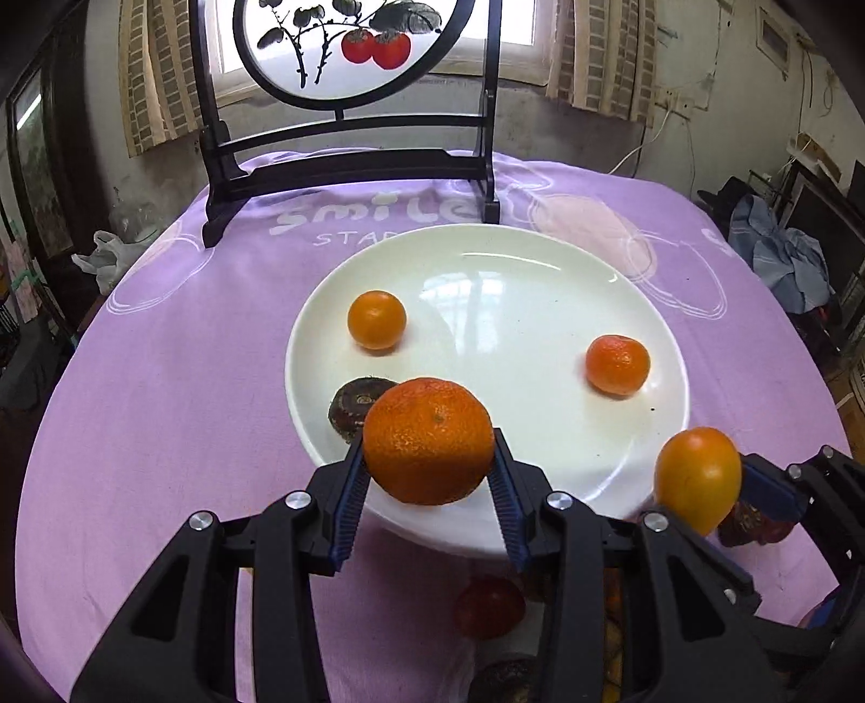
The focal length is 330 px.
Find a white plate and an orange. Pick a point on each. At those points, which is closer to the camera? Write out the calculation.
White plate: pixel (506, 309), depth: about 24.4 cm
Orange: pixel (427, 433), depth: about 9.5 cm
Depths: 9.5 < 24.4
Answer: orange
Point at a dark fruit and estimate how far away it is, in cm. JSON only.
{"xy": [352, 401], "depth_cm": 16.8}
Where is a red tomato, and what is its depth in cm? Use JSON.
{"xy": [491, 606], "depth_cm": 10.8}
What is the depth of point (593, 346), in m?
0.19
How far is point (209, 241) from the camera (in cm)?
33.0
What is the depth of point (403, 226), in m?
0.32
